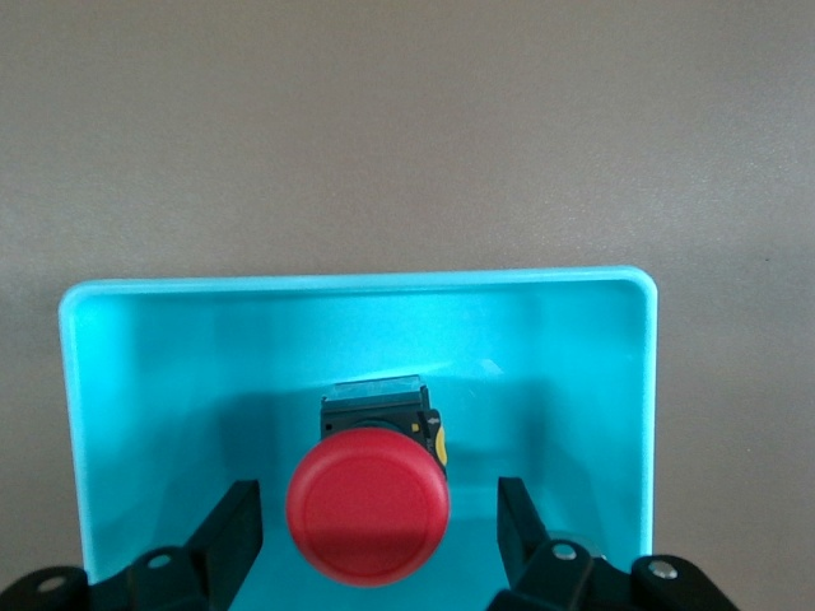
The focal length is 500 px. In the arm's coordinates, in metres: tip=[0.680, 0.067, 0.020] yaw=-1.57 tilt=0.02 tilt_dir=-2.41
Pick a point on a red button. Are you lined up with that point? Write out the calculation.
Red button: at (369, 499)
Where the gripper would land: (380, 497)
Error right in the image ≈ 0.000 m
Error up in the image ≈ 0.024 m
Image right, in the arm's axes = (cos(yaw), sin(yaw)) = (cos(-1.57), sin(-1.57)) = (0.001, -1.000)
Image up, in the arm's axes = (-sin(yaw), cos(yaw)) = (1.000, 0.001)
Move = error right · image right + error up · image up = 0.000 · (0.001, -1.000) + 0.024 · (1.000, 0.001) = (0.024, 0.000) m
Goal = tip + move = (0.680, 0.067) + (0.024, 0.000) = (0.704, 0.067) m
Length of the move = √(0.024² + 0.000²) = 0.024 m
Lined up (within 0.02 m)? 0.024 ≥ 0.02, so no
